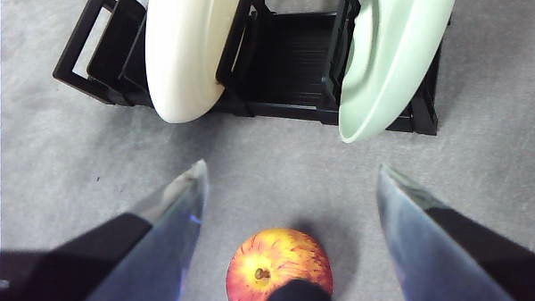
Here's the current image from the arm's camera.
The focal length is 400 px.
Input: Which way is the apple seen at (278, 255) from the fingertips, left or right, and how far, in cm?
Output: left: 1.0 cm
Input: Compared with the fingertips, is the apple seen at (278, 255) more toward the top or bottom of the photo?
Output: bottom
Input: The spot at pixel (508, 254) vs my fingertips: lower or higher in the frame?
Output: lower
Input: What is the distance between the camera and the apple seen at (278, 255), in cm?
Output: 27.3 cm
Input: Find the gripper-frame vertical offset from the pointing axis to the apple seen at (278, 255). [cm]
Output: down: 12.6 cm
